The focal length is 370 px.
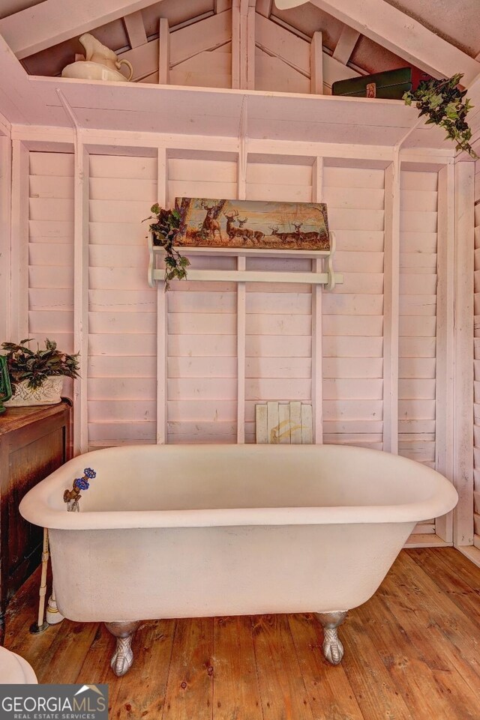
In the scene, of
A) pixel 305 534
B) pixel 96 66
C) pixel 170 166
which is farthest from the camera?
pixel 170 166

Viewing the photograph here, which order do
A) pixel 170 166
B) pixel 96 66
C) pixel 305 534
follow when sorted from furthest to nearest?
1. pixel 170 166
2. pixel 96 66
3. pixel 305 534

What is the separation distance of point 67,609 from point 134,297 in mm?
1416

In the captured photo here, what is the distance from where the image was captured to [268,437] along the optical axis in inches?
77.7

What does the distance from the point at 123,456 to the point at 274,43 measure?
2344 millimetres

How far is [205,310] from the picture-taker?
203cm

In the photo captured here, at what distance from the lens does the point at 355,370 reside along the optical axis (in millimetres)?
2104

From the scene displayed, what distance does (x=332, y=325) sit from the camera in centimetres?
210

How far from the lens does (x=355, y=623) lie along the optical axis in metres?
1.45

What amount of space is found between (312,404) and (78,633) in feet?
4.74

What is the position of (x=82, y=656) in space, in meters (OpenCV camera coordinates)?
(-0.55, 1.03, 1.27)

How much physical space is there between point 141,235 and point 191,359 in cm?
73

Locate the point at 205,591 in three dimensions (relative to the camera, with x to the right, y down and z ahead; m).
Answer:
(-0.11, 0.73, 1.15)

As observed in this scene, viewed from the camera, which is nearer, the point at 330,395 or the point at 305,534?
the point at 305,534

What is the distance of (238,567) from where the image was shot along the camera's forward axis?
3.75 ft

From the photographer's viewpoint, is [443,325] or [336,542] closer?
[336,542]

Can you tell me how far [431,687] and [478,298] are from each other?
5.78 feet

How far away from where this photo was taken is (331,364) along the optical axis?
6.87 ft

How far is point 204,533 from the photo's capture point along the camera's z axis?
111 centimetres

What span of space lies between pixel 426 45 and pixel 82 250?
6.21 ft

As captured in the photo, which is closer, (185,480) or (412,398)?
(185,480)

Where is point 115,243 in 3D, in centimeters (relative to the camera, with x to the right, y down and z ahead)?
(-68, -64, 200)

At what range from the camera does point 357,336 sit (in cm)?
211
